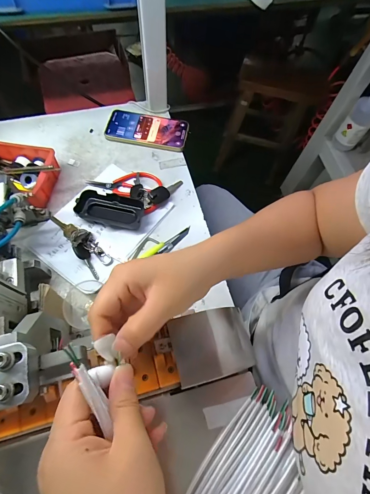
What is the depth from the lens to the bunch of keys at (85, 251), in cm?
44.3
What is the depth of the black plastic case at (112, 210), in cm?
46.8
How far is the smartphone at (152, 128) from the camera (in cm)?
55.7
